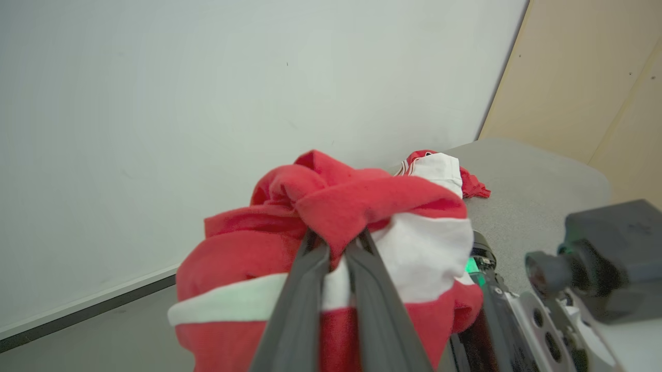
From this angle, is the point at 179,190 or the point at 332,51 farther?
the point at 332,51

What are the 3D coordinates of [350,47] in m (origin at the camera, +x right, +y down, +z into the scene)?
(0.058, -0.453, 0.754)

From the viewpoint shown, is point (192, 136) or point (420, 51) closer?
point (192, 136)

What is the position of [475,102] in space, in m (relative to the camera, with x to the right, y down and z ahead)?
(0.819, -0.542, 1.417)

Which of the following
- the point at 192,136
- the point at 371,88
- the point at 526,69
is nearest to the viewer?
the point at 192,136

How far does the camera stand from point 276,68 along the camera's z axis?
0.646 m

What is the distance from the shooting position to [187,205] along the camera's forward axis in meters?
0.653

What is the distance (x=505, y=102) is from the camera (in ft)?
4.255

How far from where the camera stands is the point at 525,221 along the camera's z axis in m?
0.574

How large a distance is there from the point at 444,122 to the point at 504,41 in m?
0.574

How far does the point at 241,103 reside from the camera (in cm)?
62.9

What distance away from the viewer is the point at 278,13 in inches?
23.21

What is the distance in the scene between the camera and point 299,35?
0.644 m

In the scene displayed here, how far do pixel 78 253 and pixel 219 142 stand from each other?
40.0 centimetres

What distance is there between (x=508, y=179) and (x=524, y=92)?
2.627 feet

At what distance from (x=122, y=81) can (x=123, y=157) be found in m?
0.155

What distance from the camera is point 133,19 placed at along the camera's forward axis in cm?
43.6

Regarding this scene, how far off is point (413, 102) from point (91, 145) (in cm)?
105.0

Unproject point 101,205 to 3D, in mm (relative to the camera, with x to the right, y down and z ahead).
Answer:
(-502, 18, 528)

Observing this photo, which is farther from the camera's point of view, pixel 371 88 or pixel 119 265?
pixel 371 88

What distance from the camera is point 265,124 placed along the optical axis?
0.693 metres

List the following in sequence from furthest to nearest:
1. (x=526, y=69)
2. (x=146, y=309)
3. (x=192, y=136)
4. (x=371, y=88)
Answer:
(x=526, y=69)
(x=371, y=88)
(x=146, y=309)
(x=192, y=136)

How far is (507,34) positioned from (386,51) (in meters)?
0.963
